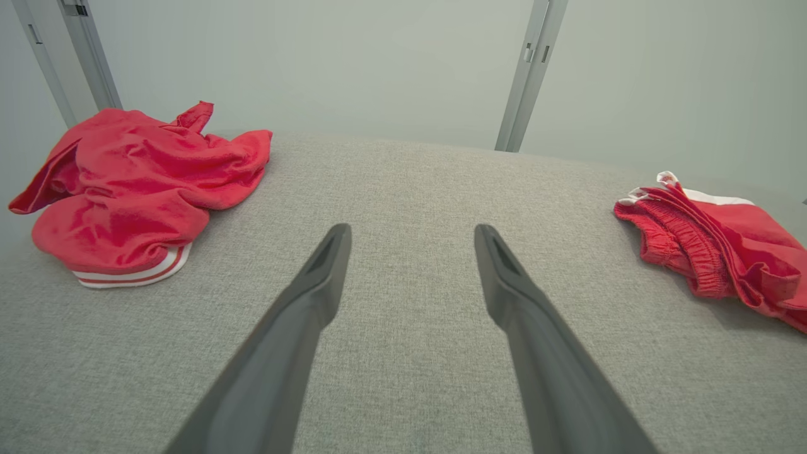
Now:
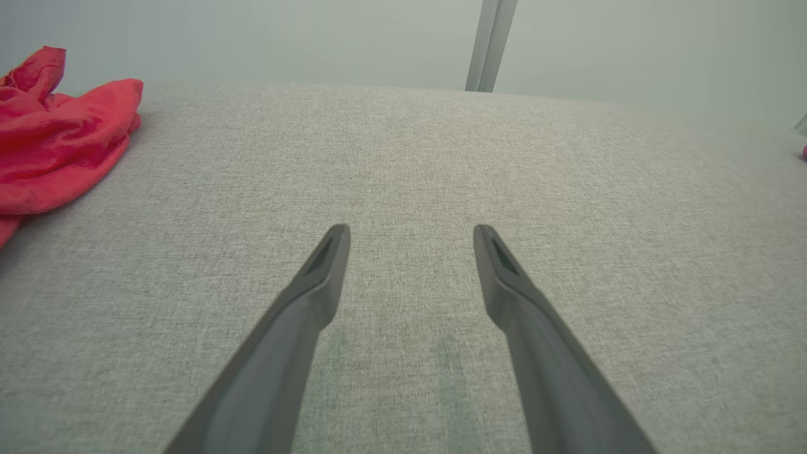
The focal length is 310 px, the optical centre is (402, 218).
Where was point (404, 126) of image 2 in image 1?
[447, 175]
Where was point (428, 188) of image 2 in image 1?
[463, 217]
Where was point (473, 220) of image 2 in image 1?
hidden
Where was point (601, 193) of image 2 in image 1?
[589, 231]
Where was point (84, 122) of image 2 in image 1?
[244, 156]
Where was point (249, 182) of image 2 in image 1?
[346, 204]
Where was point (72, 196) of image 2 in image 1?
[238, 201]
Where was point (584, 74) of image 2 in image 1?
[602, 139]
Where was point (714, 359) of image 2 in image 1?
[654, 340]
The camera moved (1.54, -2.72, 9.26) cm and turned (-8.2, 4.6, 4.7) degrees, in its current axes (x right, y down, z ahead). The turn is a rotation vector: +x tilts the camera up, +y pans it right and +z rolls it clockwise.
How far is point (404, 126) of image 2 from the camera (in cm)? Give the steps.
Same point in image 1: (447, 175)
Lens distortion: small
Corrected for the turn = (447, 175) rotated by (8.2, -4.6, -4.7) degrees = (417, 126)
Parallax in x = 417 - 404 = 13 px
Pixels from centre = 417 - 402 = 15 px
Depth = (focal length · move right - pixels from centre · move ahead) / parallax = (310 · 1.54 - 15 · 9.26) / 13 = (477.4 - 138.9) / 13 = 338.5 / 13 = 26.0 cm
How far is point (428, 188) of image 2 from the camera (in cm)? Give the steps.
Same point in image 1: (463, 217)
Lens distortion: small
Corrected for the turn = (463, 217) rotated by (8.2, -4.6, -4.7) degrees = (436, 169)
Parallax in y = 169 - 188 = -19 px
Pixels from centre = 169 - 218 = -49 px
Depth = (focal length · move down - pixels from centre · move ahead) / parallax = (310 · (-2.72) - (-49) · 9.26) / (-19) = (-843.2 - (-453.74)) / (-19) = -389.46 / (-19) = 20.5 cm
